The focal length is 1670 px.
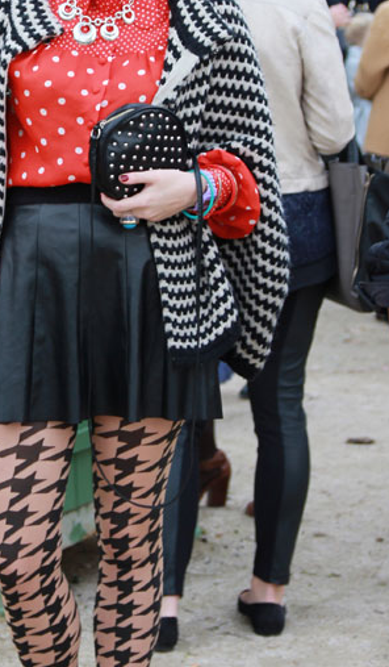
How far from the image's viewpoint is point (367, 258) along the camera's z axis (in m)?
3.07

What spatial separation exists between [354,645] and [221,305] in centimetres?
179

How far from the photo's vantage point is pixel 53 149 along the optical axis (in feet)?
9.97

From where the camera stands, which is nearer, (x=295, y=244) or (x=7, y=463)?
(x=7, y=463)

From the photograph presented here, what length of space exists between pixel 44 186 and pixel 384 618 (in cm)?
227

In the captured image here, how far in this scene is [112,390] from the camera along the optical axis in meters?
3.08

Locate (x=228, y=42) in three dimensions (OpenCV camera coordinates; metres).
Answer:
(0.06, -0.54, 3.12)

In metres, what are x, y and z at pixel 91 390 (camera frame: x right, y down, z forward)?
(-0.19, 0.10, 3.08)

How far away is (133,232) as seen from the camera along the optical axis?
10.0ft

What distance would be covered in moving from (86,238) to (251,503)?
10.1 ft

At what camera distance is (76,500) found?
4903 millimetres

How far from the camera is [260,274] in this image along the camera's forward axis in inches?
130

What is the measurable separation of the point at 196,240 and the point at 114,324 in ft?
0.72

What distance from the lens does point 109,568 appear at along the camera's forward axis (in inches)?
127

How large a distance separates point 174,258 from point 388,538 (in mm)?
2782

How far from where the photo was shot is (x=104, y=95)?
3015 mm

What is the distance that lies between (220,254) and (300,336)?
1.52 meters

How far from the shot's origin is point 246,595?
16.0 ft

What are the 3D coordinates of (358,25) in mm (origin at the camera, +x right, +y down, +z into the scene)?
(984, -1849, 10038)

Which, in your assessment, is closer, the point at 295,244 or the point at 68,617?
the point at 68,617

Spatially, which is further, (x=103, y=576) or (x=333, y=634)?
(x=333, y=634)
